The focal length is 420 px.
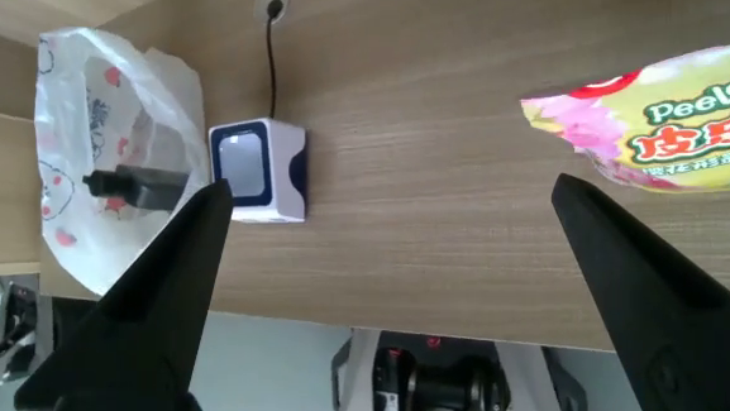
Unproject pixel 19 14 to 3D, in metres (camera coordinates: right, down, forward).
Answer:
(-0.558, -0.309, 0.655)

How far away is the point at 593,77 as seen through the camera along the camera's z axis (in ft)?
1.12

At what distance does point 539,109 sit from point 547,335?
23.2cm

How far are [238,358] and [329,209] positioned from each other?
1261mm

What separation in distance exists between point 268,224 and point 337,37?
9.11 inches

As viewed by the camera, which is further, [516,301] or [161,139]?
[161,139]

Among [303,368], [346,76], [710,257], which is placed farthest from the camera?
[303,368]

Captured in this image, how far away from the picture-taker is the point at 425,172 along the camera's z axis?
0.41 m

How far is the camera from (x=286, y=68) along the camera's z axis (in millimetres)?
497

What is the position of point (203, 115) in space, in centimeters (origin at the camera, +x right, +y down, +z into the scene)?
(-22.2, -12.3, 56.1)

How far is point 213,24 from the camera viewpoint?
0.56 meters

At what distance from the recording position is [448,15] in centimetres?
40.4

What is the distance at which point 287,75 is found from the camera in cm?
49.7

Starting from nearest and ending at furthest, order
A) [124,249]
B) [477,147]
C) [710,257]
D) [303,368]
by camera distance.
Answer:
[710,257] < [477,147] < [124,249] < [303,368]

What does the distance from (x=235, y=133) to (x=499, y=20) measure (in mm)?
284

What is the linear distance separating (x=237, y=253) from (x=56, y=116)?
11.25 inches

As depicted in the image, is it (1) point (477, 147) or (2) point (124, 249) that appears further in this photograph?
(2) point (124, 249)

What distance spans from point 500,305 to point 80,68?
1.861ft

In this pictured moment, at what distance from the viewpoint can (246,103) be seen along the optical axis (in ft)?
1.72

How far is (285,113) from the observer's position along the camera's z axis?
49.5cm

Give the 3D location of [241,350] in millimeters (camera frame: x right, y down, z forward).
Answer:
(-458, 539, 1498)

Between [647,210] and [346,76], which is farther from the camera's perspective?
[346,76]

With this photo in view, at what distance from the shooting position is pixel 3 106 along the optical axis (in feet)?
2.36
